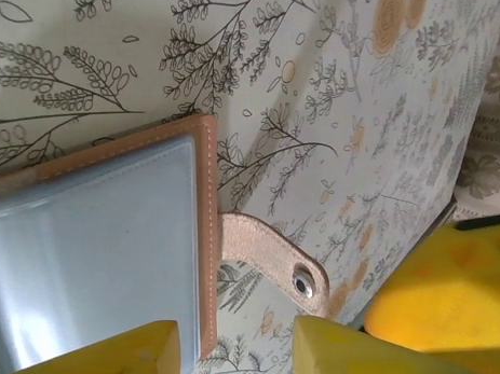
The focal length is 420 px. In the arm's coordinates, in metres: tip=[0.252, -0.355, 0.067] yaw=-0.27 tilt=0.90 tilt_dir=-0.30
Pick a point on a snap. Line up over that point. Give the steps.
Snap: pixel (275, 261)
Spot straight below the gripper: (123, 270)
Offset right in the picture ≈ 0.048 m
Offset up in the picture ≈ -0.018 m (measured parallel to the ground, though from here the point appears above the landing spot)
Picture right, in the arm's axes = (cos(yaw), sin(yaw)) = (cos(-0.27), sin(-0.27)) = (0.964, -0.267)
Picture up, in the arm's axes = (-sin(yaw), cos(yaw)) = (0.267, 0.964)
Move = offset right × picture right + offset up × picture up = 0.048 × (0.964, -0.267) + (-0.018) × (0.267, 0.964) = (0.041, -0.030) m
Target = tip + move = (0.252, -0.355) + (0.041, -0.030) = (0.293, -0.385) m
Length of the move = √(0.041² + (-0.030)²) = 0.051 m
Already lined up (within 0.02 m)? 0.051 ≥ 0.02, so no
